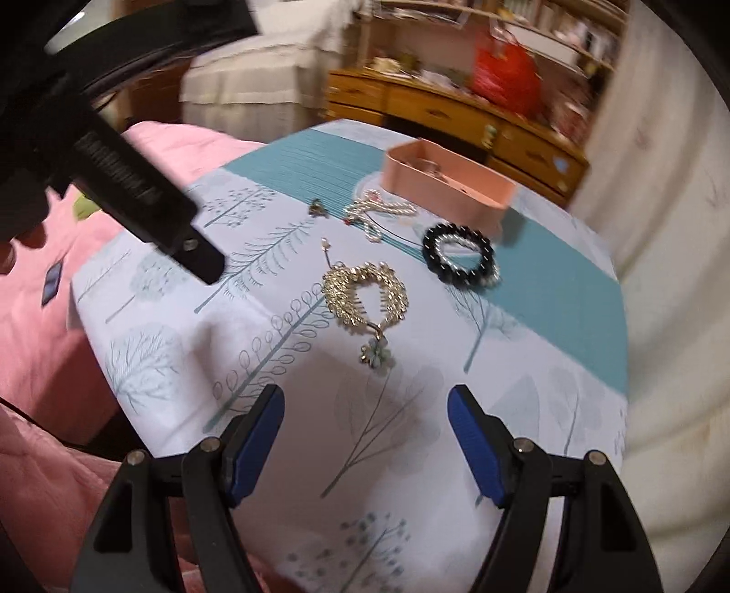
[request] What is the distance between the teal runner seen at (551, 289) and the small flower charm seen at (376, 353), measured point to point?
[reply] Approx. 23.3 cm.
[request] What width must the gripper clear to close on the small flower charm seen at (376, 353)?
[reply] Approx. 2.3 cm.
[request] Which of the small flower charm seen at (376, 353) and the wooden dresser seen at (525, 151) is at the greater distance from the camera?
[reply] The wooden dresser.
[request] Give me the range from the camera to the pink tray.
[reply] Approx. 29.5 cm.
